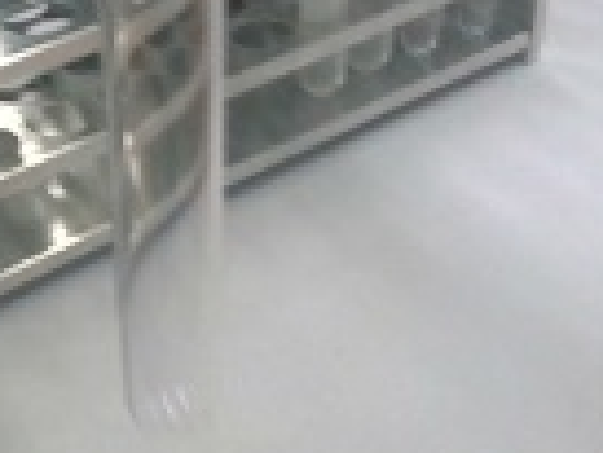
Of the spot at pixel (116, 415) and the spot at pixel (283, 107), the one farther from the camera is the spot at pixel (283, 107).
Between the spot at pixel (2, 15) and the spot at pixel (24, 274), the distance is 7.0 cm.
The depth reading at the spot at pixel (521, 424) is 23.2 cm.
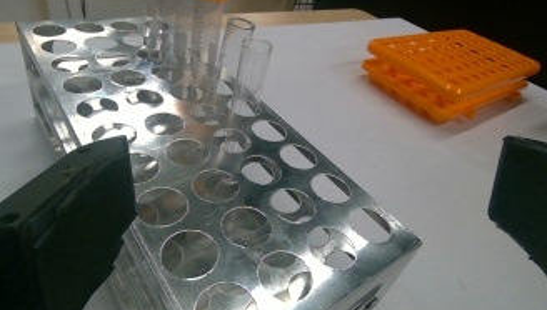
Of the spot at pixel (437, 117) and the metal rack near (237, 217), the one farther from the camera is the spot at pixel (437, 117).
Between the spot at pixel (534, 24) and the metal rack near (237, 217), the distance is 124.2 cm.
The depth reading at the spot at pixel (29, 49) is 20.7 cm.
